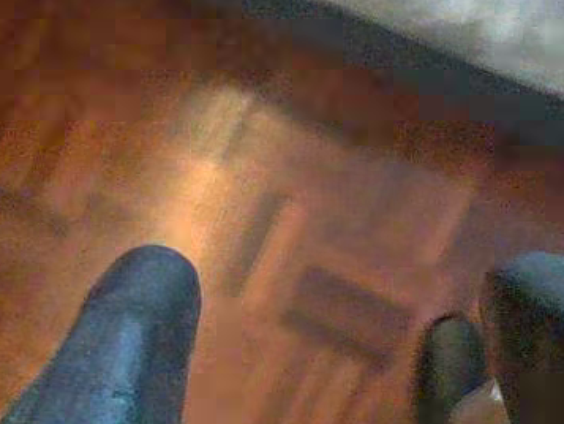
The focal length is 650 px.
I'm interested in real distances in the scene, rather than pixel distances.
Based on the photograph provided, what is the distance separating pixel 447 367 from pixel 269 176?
28.1cm

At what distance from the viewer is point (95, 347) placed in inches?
2.70

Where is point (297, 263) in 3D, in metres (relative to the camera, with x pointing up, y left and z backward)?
(-0.057, -0.015, -0.698)

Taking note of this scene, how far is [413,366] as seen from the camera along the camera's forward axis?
2.179 feet

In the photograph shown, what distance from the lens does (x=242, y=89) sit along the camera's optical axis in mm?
727

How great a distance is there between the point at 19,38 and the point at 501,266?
809 millimetres

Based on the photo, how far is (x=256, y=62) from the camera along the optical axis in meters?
0.728

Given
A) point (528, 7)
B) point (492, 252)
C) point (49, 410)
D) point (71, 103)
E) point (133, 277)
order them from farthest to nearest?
point (71, 103) → point (492, 252) → point (528, 7) → point (133, 277) → point (49, 410)

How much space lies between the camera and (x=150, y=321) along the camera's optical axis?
0.250ft

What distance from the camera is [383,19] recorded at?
463 millimetres

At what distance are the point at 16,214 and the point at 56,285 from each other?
0.341 feet

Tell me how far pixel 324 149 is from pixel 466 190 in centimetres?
16.0

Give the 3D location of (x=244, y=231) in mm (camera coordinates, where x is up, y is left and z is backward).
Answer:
(-22, 45, -711)

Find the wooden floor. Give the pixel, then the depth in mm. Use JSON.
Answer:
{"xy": [263, 231], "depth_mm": 708}

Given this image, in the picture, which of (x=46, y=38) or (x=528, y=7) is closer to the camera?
(x=528, y=7)

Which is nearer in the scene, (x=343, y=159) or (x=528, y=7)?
(x=528, y=7)

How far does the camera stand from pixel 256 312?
2.294 feet

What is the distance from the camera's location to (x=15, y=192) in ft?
2.503
